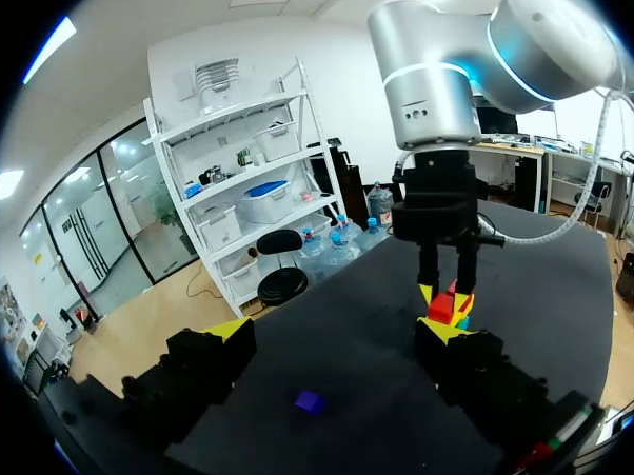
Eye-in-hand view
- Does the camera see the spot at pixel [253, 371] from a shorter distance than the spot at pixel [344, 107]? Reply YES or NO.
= YES.
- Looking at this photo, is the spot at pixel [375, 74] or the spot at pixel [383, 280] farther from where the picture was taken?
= spot at pixel [375, 74]
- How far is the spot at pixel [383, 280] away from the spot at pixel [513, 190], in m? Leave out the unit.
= 3.0
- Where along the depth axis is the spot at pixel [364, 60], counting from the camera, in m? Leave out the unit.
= 1.9
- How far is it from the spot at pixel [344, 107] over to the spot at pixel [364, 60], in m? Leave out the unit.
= 0.7
